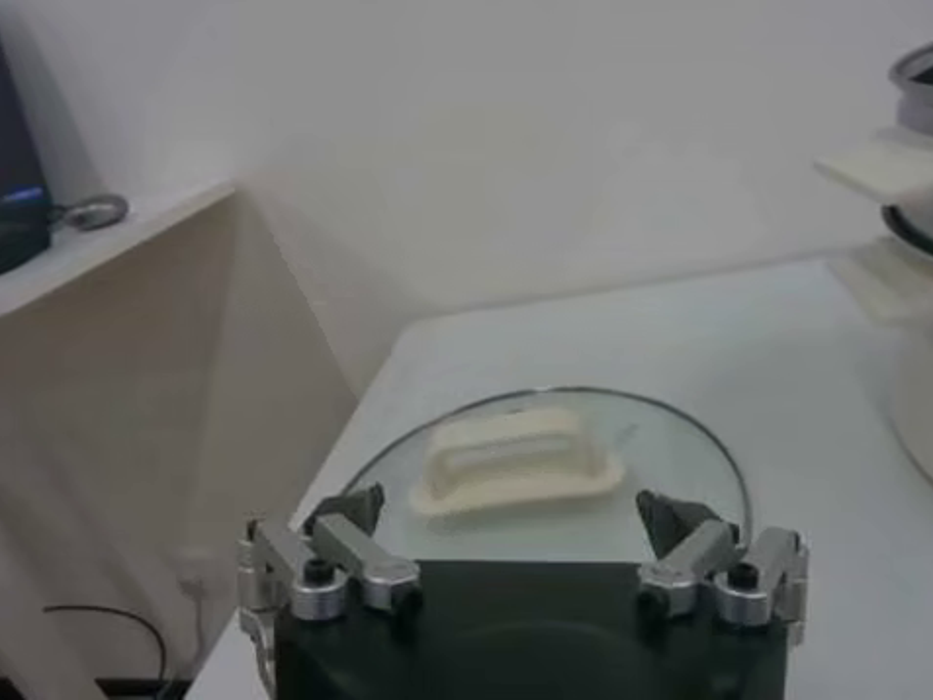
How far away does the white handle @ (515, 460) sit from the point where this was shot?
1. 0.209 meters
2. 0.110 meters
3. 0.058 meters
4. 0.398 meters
4
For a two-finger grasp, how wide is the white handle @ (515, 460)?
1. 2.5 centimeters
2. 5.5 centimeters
2
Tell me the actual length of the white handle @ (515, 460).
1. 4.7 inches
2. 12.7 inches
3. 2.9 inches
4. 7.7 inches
1
